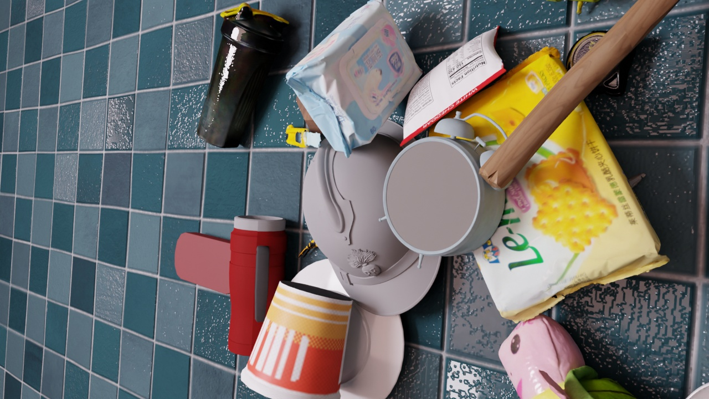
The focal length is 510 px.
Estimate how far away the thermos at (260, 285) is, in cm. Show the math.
Edges: (253, 215), (248, 355)
True size parallel to the image plane ~ 20.8 cm
Size in the image = sqrt((253 - 248)**2 + (355 - 215)**2) = 140 px
Depth = focal length * true size / size in the image = 510 * 20.8 / 140 = 75.8 cm
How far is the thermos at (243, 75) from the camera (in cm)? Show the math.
Edges: (257, 9), (215, 146)
True size parallel to the image plane ~ 22.8 cm
Size in the image = sqrt((257 - 215)**2 + (146 - 9)**2) = 143 px
Depth = focal length * true size / size in the image = 510 * 22.8 / 143 = 81.3 cm
